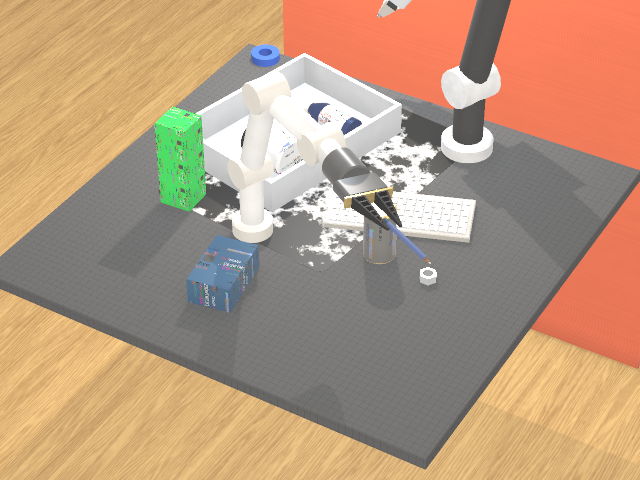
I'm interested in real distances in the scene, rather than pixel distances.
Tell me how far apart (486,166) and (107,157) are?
5.229ft

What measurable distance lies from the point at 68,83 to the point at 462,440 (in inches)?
74.68

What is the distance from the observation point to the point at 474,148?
11.734 ft

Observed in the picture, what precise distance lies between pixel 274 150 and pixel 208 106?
0.727ft

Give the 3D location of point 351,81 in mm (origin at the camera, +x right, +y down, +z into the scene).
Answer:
(70, -354, 3710)

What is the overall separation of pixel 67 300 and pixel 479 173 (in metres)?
0.932

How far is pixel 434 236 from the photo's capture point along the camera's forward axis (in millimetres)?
3385

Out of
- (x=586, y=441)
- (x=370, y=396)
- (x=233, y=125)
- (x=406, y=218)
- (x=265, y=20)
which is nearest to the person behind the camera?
(x=370, y=396)

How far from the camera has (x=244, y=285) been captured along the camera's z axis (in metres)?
3.261

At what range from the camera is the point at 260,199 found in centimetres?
334.2

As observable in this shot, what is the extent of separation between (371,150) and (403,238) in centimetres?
75.9

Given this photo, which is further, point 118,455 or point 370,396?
point 118,455

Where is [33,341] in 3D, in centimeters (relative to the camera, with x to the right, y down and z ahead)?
(-72.9, 25.8, 422.6)

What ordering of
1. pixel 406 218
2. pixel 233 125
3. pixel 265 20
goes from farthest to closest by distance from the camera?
pixel 265 20 → pixel 233 125 → pixel 406 218

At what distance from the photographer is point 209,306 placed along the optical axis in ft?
10.591

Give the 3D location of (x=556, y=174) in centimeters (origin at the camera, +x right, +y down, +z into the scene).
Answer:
(50.7, -14.0, 356.2)

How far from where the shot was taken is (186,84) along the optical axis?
5135 mm

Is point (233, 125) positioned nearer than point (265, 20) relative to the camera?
Yes

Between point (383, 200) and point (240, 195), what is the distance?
1.458 feet

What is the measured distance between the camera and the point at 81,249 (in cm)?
337.2

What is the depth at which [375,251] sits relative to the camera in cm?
330.6

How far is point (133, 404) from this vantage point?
404.8cm

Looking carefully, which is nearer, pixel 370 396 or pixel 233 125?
pixel 370 396
